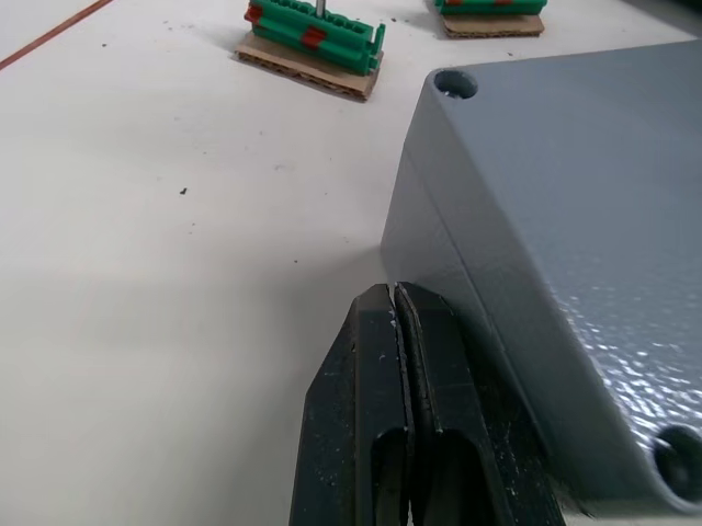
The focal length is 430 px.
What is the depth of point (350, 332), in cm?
7.7
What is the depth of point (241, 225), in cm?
12.5
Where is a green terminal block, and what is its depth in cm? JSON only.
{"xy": [332, 37], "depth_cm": 14.7}
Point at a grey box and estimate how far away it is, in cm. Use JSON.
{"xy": [546, 205], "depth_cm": 6.5}
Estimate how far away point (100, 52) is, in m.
0.159
